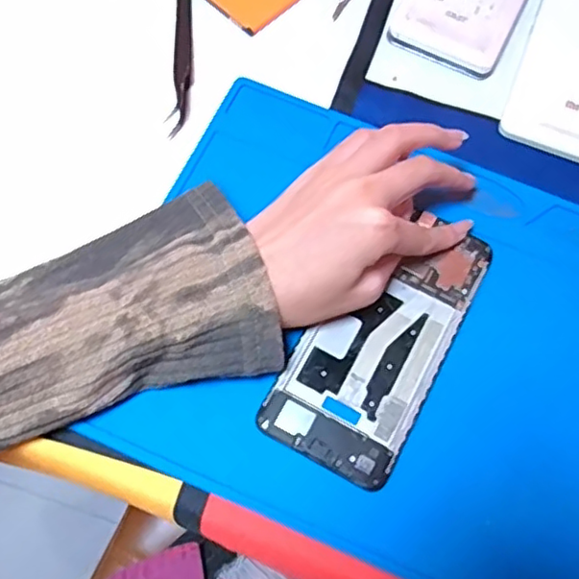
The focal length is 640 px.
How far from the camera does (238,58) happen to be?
408 mm

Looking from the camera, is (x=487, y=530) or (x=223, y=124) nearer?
(x=487, y=530)

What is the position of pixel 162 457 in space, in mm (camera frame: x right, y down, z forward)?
(-63, 83, 319)

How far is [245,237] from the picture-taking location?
31.3cm

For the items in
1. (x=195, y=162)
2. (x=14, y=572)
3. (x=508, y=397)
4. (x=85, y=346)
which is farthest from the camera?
(x=14, y=572)

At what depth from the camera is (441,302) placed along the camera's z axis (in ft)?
1.128

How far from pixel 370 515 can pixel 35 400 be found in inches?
6.53

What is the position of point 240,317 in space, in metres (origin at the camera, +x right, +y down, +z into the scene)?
(-0.023, 0.013, 0.302)

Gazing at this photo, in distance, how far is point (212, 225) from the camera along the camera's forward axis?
1.074 ft

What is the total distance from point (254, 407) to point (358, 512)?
0.235ft

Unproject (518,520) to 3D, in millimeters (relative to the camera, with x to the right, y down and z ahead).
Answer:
(111, 112, 304)

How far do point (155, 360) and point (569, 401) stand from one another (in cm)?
20.9

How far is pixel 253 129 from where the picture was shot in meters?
0.389

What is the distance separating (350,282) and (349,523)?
0.378 ft

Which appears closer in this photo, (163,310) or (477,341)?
(163,310)

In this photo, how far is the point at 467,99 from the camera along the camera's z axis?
400 mm

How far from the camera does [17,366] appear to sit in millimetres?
290

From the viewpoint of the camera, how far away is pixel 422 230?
12.45 inches

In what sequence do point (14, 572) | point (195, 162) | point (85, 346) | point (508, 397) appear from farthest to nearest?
point (14, 572) → point (195, 162) → point (508, 397) → point (85, 346)

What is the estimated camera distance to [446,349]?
0.335 meters

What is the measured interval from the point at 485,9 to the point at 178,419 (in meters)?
0.319

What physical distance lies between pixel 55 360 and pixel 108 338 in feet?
0.084

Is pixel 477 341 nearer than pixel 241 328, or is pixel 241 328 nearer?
pixel 241 328
